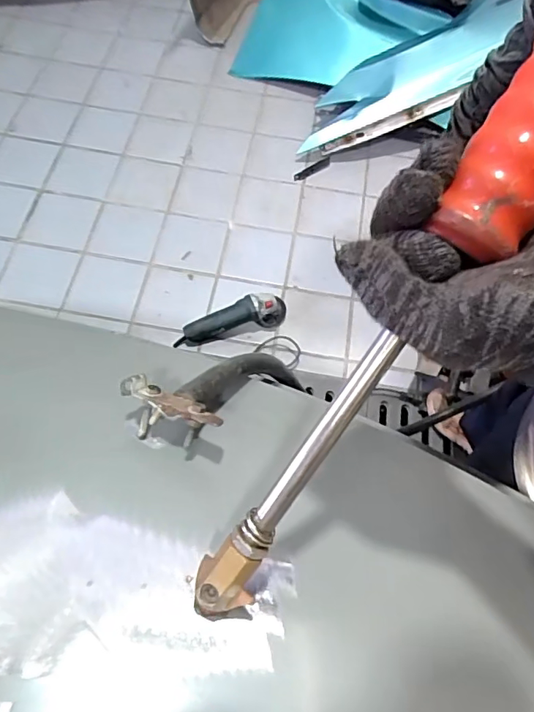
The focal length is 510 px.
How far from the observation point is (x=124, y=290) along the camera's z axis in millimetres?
1480

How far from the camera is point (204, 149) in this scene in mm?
1679

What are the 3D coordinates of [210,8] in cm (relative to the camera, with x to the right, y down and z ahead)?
(-21.7, -132.9, 193.0)

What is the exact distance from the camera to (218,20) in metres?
2.012

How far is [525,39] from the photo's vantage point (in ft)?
1.631

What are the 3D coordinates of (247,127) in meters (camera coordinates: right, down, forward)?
(-0.065, -0.769, 1.701)

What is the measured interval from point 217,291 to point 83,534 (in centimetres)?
120.8

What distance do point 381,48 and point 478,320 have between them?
6.274ft

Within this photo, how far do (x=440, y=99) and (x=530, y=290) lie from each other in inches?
66.53

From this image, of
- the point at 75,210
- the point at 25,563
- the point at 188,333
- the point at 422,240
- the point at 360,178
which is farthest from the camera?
the point at 360,178

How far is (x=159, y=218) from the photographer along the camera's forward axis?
5.352 ft

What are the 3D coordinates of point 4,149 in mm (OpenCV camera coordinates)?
(-855, -672, 1642)

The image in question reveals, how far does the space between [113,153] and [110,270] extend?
51.8 cm

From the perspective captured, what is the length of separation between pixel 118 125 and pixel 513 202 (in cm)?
175.8

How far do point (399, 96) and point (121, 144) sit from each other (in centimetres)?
93.9

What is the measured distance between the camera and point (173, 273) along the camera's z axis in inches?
59.66

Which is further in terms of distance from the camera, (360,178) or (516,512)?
(360,178)

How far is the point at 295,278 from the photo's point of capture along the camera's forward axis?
149.5 centimetres

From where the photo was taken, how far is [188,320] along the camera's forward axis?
4.728 ft

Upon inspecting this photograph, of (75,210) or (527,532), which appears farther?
(75,210)

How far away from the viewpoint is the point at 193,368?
4.624 feet

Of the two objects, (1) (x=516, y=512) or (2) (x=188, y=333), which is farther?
(2) (x=188, y=333)

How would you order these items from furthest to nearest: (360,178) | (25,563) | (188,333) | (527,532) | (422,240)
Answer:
(360,178) > (188,333) > (527,532) > (25,563) > (422,240)
